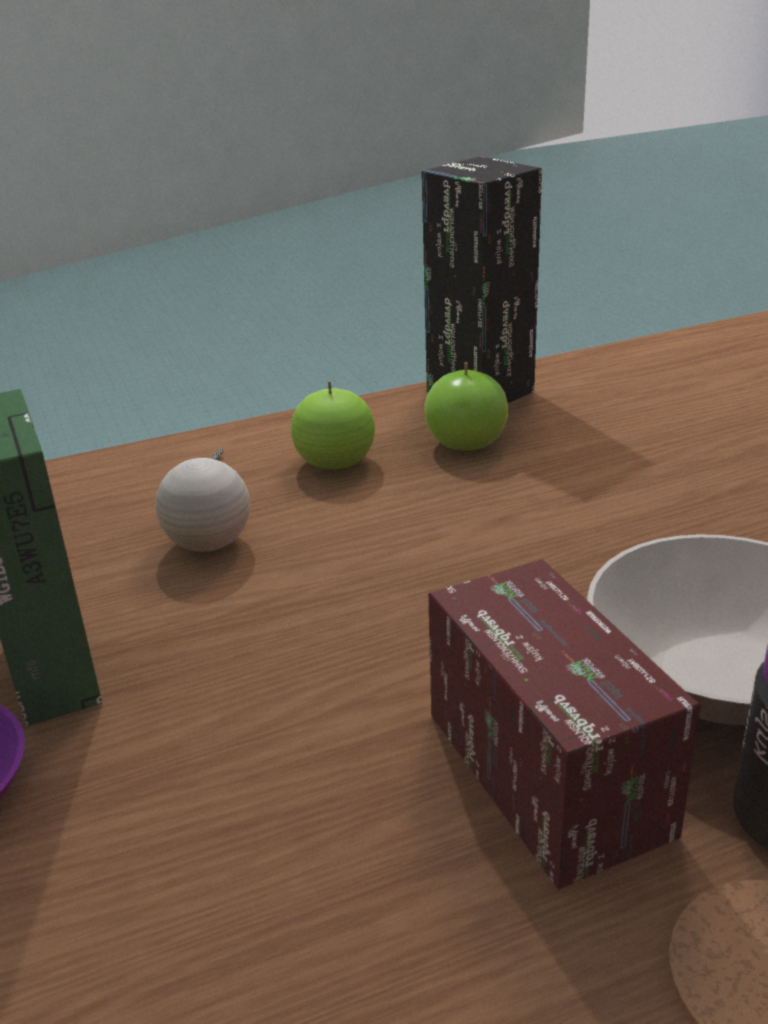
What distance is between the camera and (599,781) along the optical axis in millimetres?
443

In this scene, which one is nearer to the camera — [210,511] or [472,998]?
[472,998]

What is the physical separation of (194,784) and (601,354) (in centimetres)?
63.0

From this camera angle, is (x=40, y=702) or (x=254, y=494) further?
(x=254, y=494)

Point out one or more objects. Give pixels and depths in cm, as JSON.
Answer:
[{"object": "ball", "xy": [202, 504], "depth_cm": 68.6}]

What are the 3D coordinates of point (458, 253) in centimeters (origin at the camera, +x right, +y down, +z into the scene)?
(6.1, -21.0, 84.3)

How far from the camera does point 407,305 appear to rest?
11.500 ft

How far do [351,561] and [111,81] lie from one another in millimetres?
3765

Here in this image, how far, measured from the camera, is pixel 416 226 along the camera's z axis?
4328mm

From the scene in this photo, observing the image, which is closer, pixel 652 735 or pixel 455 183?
pixel 652 735

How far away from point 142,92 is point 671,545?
3.937m

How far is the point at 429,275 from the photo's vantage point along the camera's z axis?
2.886 ft

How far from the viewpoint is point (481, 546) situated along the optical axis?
71.7 cm

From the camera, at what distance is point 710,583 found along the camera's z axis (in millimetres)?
629

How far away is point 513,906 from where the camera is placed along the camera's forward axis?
0.463 meters

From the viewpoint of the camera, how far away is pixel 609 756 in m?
0.438

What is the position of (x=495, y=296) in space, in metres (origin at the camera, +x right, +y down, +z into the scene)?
(0.092, -0.177, 0.850)

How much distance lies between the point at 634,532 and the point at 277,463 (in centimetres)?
28.9
